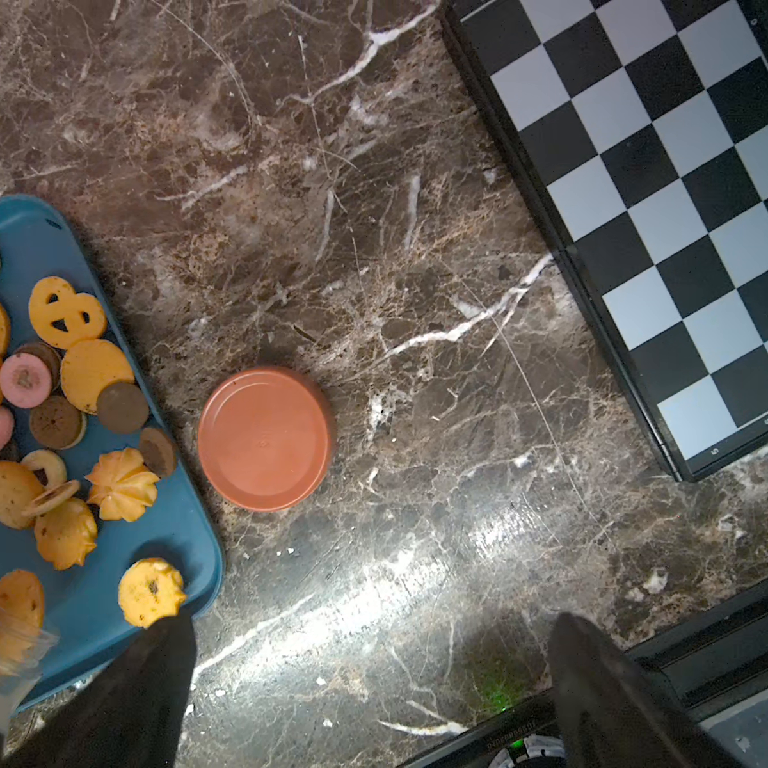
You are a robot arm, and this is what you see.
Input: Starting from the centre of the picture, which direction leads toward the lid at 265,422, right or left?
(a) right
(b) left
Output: (b)
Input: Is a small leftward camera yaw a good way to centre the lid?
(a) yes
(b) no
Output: (a)
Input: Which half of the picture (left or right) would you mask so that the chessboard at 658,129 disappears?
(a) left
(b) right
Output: (b)
